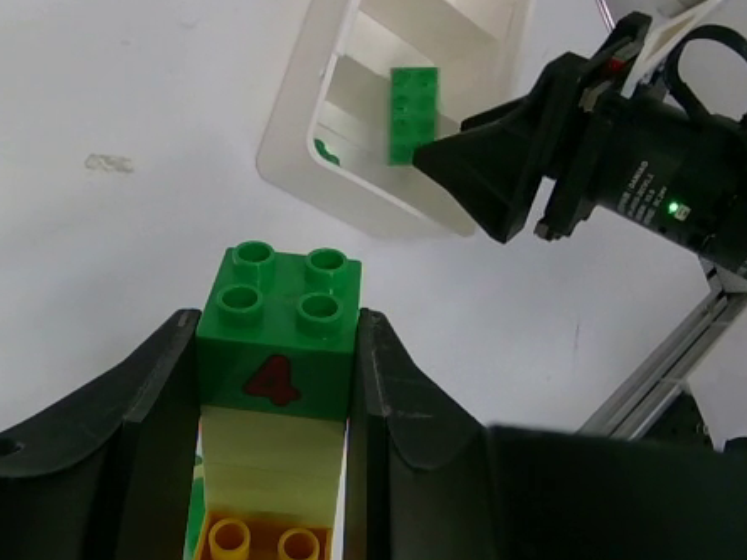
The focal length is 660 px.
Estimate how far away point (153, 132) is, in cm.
43.5
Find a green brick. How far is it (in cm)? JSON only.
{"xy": [276, 333], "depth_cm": 13.0}
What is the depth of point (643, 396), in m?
0.65
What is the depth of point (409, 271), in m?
0.53
